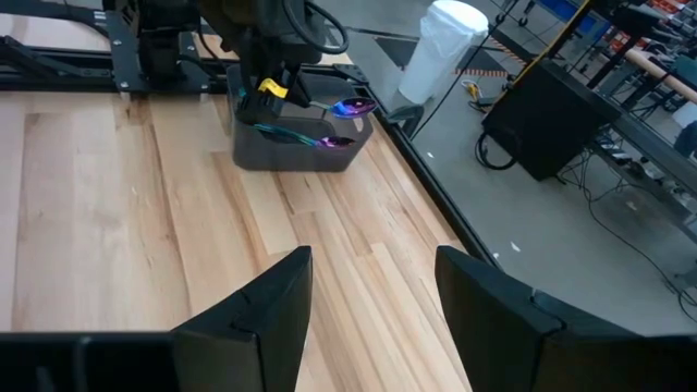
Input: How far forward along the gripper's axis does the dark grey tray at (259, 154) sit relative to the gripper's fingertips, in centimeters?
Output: 36.4
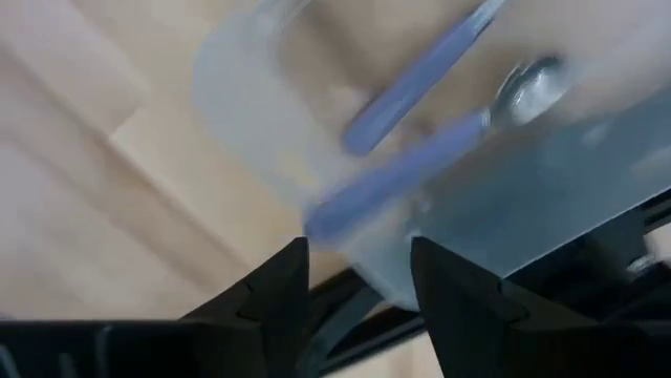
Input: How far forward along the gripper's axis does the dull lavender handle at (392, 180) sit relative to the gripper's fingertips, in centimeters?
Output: 9.0
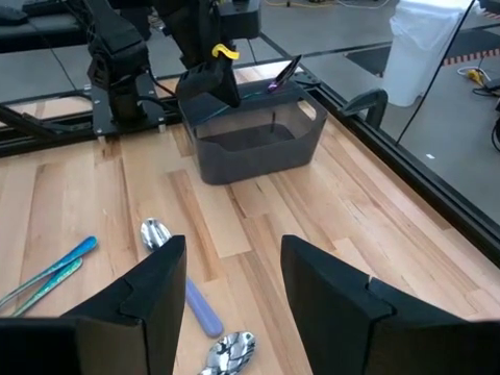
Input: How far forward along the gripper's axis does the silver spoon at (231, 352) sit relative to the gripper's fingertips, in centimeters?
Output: 13.8
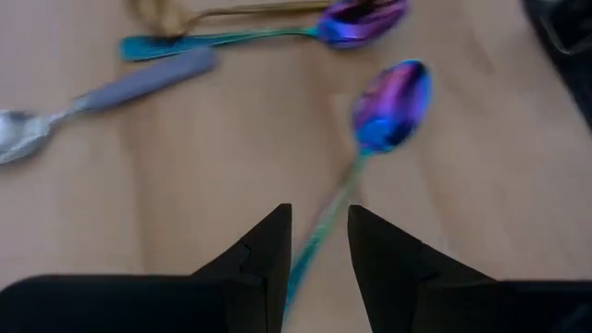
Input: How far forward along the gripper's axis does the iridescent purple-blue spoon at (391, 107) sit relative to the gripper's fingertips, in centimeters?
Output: 9.6
